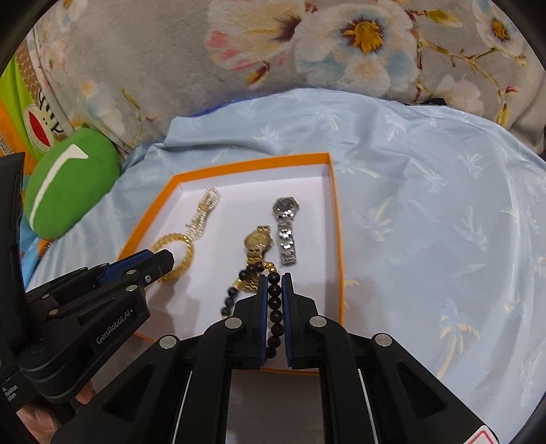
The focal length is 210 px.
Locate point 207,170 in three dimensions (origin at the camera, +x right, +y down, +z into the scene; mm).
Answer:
(-84, -75, 251)

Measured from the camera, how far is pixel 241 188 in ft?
0.819

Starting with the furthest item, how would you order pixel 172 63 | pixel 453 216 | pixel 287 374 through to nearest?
1. pixel 172 63
2. pixel 453 216
3. pixel 287 374

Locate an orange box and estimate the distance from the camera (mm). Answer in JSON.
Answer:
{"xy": [253, 164], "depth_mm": 236}

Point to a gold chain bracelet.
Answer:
[172, 237]

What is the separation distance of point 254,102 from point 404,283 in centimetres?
34.2

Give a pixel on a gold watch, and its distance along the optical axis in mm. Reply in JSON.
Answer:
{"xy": [258, 243], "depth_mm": 175}

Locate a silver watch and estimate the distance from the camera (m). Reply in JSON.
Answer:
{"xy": [287, 229], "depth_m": 0.178}

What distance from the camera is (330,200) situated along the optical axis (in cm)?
19.9

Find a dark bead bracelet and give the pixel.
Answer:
[275,307]

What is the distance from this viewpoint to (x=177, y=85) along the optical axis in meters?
0.313

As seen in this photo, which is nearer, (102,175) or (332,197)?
(332,197)

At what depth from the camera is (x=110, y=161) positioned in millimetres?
400

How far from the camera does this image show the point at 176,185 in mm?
266

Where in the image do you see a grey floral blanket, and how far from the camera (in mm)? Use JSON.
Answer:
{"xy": [171, 68], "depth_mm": 278}

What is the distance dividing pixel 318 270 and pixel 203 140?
279 millimetres

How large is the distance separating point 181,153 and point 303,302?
13.85 inches

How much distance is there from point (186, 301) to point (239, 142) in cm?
23.0

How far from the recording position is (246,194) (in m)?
0.240

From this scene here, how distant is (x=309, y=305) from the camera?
0.302 ft

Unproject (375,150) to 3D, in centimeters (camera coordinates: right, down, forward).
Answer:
(12.0, -9.4, 21.9)

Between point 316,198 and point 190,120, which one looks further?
point 190,120

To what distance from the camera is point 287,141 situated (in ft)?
0.881
